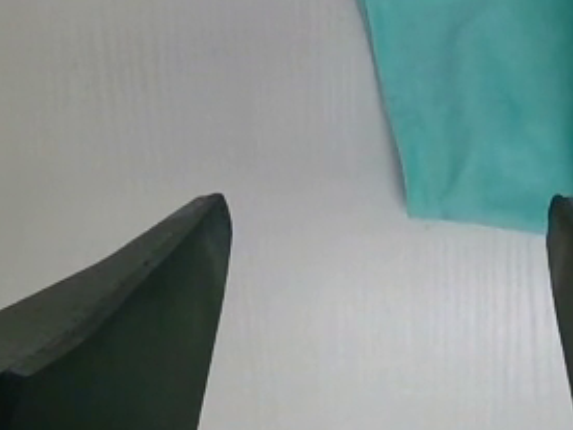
The range from the camera to the point at column 509, row 160 is thirty-nine centimetres.
Of the point at column 50, row 350 and the point at column 219, row 401, the camera is closer to the point at column 50, row 350.
Measured point to point, the point at column 476, row 183 and the point at column 407, row 111 are five centimetres apart.
The distance between the camera and the point at column 476, row 183 comes out to thirty-nine centimetres.
The point at column 407, row 111 is at a depth of thirty-nine centimetres.
The camera is separated from the point at column 468, row 279 by forty-two centimetres.
